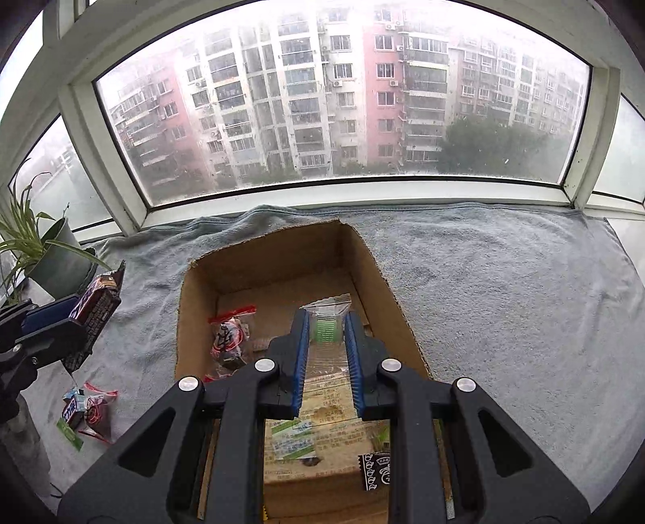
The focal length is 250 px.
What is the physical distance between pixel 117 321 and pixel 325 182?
0.377m

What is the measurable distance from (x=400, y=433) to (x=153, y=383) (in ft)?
0.891

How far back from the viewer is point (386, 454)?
0.116 m

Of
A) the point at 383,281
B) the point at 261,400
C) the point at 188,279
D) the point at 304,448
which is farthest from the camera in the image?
the point at 188,279

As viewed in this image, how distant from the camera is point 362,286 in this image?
23.5 centimetres

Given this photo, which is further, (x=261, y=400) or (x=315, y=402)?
(x=315, y=402)

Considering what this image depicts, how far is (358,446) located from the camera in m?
0.124

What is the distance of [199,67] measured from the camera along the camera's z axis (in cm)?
22.5

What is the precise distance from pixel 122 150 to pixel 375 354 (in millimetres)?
474

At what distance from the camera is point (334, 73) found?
9.79 inches

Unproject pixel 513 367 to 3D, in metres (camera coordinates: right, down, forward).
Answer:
(0.186, 0.110, 0.173)

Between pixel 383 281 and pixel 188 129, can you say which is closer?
pixel 383 281

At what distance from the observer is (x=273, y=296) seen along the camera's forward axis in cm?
26.0

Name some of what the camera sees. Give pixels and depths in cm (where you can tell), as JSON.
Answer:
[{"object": "potted spider plant", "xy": [44, 250]}, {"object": "cut-down cardboard box", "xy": [282, 250], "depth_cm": 25.0}, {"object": "grey towel-like blanket", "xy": [504, 282], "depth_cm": 23.9}, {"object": "curved bay window", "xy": [334, 100]}]

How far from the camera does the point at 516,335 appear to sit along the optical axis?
19.4cm

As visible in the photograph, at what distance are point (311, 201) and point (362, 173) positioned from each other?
0.293 feet

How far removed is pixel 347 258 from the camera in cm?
26.2

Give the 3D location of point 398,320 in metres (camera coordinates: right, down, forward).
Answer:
(0.054, 0.047, 0.171)
